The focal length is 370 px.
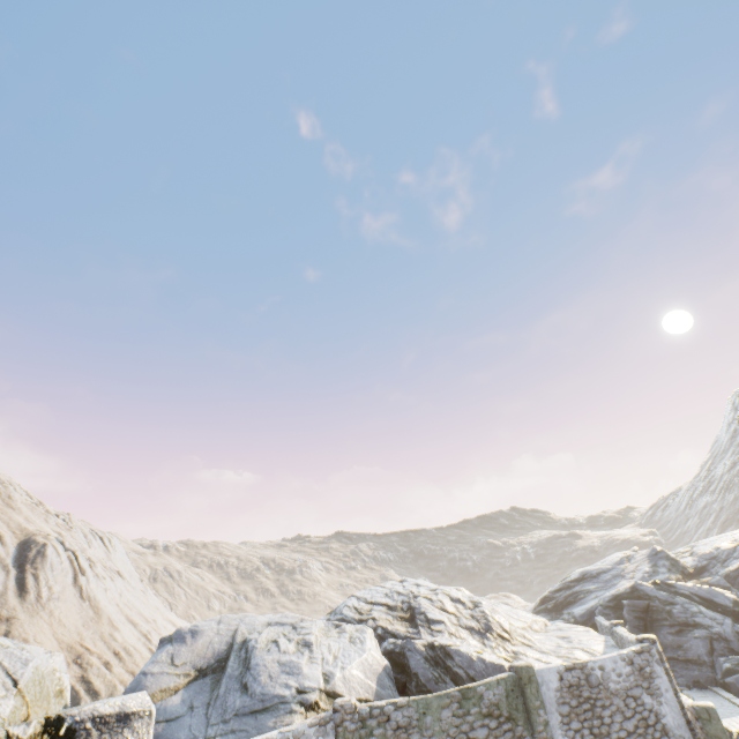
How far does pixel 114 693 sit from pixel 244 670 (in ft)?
56.1

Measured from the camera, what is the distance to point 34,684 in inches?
402

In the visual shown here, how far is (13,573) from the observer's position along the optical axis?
92.1ft

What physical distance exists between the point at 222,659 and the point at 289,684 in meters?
3.99

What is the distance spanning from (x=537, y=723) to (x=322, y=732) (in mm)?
6978

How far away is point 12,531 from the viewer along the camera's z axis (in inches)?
1292

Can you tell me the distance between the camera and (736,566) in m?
27.1

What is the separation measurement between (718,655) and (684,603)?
2843 millimetres

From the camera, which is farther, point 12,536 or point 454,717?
point 12,536

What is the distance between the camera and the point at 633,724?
12758mm

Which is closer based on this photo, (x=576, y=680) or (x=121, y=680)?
(x=576, y=680)

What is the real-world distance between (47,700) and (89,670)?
18.1m

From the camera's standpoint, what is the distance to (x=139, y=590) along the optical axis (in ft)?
144

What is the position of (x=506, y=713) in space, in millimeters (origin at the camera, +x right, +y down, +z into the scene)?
(4452, 11178, 12023)

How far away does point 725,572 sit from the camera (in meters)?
27.1

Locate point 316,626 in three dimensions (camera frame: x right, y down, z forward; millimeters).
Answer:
(-2371, 11592, 16672)

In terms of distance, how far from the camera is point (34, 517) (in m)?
38.0

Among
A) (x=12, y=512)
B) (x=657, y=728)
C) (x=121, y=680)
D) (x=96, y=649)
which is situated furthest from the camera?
(x=12, y=512)

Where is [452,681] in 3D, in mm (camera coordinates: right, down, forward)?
(3182, 12039, 14242)

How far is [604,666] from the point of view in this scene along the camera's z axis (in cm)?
1352

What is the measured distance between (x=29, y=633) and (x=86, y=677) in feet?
16.8

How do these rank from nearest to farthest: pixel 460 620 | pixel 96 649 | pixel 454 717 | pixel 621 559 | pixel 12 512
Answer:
1. pixel 454 717
2. pixel 460 620
3. pixel 96 649
4. pixel 621 559
5. pixel 12 512

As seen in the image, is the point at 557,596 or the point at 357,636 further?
the point at 557,596
